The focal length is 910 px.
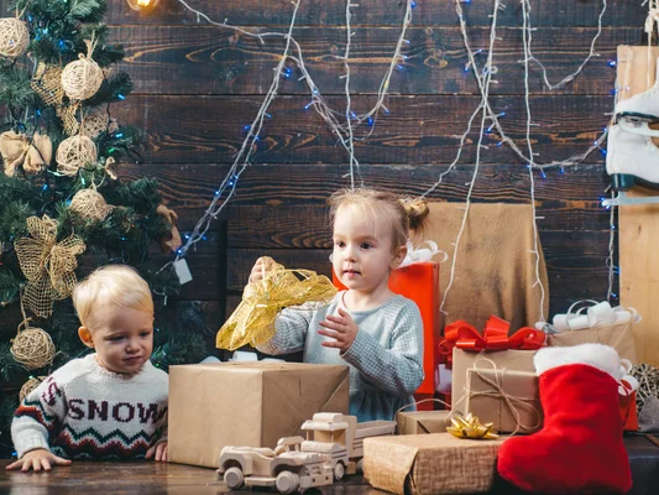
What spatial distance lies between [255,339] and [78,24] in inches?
53.2

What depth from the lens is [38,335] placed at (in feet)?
8.27

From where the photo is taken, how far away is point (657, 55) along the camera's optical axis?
3.16 metres

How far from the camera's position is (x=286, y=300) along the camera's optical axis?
5.91 ft

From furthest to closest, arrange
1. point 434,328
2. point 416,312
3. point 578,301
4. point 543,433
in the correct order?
point 578,301 → point 434,328 → point 416,312 → point 543,433

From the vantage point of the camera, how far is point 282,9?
3.24m

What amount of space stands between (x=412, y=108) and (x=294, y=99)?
0.42 m

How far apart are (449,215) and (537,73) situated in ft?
2.03

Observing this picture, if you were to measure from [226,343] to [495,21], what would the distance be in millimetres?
1875

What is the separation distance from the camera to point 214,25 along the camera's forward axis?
127 inches

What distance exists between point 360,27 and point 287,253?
0.84 metres

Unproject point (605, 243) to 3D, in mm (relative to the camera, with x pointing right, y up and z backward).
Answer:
(973, 15, -3185)

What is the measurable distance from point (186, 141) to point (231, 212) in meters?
0.30

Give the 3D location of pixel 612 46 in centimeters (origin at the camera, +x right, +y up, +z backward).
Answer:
(100, 71, -320)

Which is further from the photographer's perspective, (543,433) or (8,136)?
(8,136)

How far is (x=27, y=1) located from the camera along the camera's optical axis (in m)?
2.64

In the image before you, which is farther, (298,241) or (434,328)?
(298,241)

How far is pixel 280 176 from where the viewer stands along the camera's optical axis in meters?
3.23

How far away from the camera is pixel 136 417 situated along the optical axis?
5.83 feet

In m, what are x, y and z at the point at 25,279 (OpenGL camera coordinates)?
(-0.89, -0.09, -2.65)

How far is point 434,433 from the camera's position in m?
1.51

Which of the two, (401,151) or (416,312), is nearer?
(416,312)

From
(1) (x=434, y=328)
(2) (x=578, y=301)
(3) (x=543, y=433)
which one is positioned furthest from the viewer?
(2) (x=578, y=301)
